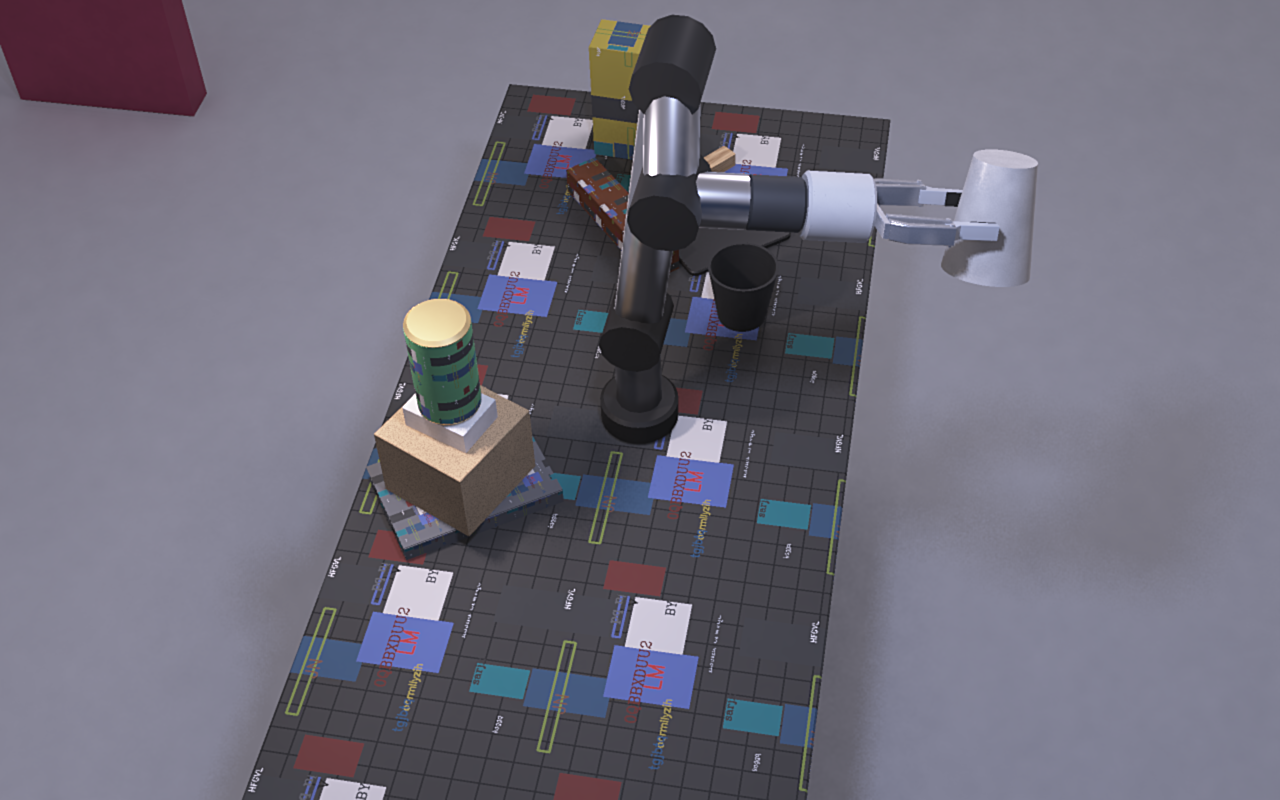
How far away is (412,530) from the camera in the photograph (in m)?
1.742

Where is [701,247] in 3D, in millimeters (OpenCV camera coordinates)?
(76, -188, 2040)

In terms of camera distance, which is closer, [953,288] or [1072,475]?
[1072,475]

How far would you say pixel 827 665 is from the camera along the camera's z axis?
93.40 inches

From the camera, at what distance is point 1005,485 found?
8.481ft

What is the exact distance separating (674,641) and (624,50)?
0.775 m

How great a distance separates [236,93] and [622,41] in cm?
147.7

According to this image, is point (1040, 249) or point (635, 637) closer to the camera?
point (635, 637)

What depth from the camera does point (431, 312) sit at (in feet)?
5.297

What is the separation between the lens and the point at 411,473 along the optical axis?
1.719m

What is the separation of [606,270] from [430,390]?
45.1 centimetres

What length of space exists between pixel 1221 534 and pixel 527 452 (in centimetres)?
126.0

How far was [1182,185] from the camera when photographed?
304.7 centimetres

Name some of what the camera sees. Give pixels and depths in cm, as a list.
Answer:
- box (454,471): 167.5 cm

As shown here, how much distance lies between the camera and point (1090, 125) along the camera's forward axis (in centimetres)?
316.9

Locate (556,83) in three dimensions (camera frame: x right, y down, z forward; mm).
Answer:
(-166, -631, 3294)

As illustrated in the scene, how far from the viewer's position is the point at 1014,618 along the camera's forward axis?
241.9cm

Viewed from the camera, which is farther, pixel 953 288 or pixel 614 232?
pixel 953 288
